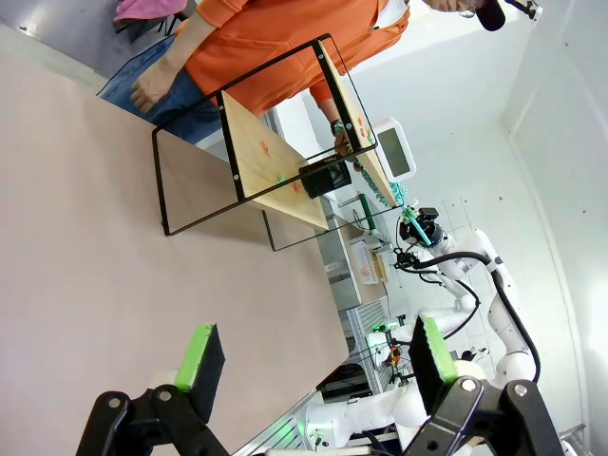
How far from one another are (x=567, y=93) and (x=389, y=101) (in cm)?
165.0

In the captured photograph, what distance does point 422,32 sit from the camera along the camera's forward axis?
214.3cm

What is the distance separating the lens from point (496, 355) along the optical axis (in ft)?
11.64

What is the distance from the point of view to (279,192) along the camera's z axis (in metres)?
0.62

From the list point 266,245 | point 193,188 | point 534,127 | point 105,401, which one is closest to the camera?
point 105,401

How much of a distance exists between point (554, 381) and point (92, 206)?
4724mm

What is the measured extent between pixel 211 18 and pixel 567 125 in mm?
2893

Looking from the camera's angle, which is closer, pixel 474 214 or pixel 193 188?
pixel 193 188

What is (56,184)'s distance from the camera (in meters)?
0.35

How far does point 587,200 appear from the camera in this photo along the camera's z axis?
89.99 inches

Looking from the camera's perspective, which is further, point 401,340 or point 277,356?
point 401,340

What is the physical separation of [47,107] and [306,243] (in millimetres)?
907

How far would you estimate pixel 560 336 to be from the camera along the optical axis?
3.29 metres

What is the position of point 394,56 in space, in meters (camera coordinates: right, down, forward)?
(0.665, -1.496, 2.387)

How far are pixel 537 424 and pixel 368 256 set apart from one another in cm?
261.3

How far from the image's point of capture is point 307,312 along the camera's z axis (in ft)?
3.18

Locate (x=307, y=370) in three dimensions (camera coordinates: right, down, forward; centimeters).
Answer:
(-0.9, 31.7, 82.5)

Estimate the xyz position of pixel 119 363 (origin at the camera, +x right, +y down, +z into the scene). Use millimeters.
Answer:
(-235, 145, 358)

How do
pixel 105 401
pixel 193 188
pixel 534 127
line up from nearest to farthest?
pixel 105 401
pixel 193 188
pixel 534 127

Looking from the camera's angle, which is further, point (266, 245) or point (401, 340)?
point (401, 340)

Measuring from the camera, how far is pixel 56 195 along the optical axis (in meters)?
0.34

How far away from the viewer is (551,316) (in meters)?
3.37

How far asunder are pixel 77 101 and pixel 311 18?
52.6 cm
